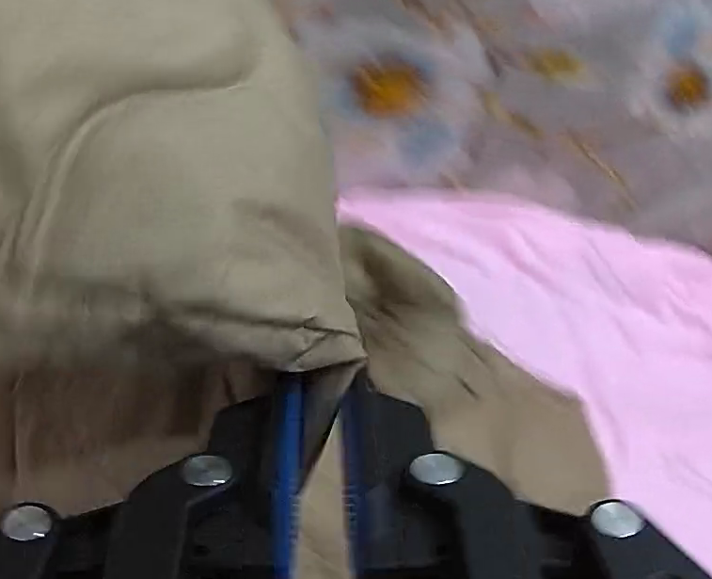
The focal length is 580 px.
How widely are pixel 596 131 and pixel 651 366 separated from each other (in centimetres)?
24.9

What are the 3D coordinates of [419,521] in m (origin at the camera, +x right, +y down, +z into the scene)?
(0.009, 0.034, 0.080)

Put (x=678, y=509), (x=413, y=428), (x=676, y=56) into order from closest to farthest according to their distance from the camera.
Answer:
(x=413, y=428), (x=678, y=509), (x=676, y=56)

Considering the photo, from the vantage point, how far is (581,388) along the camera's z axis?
490 mm

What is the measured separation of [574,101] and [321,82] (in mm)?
247

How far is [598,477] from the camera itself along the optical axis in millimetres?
377

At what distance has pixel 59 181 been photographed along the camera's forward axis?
9.8cm

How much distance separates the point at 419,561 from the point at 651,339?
0.60m

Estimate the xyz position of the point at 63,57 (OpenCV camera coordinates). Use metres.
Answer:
(-0.059, -0.045, 0.100)

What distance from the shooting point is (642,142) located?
55.8cm

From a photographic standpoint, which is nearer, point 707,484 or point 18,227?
point 18,227

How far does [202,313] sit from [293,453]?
0.03 meters

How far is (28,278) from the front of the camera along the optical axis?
3.86 inches

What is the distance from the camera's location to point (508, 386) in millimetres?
433

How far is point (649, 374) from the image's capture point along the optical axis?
537mm

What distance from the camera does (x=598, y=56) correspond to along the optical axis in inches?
18.86

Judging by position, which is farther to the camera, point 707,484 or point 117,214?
point 707,484
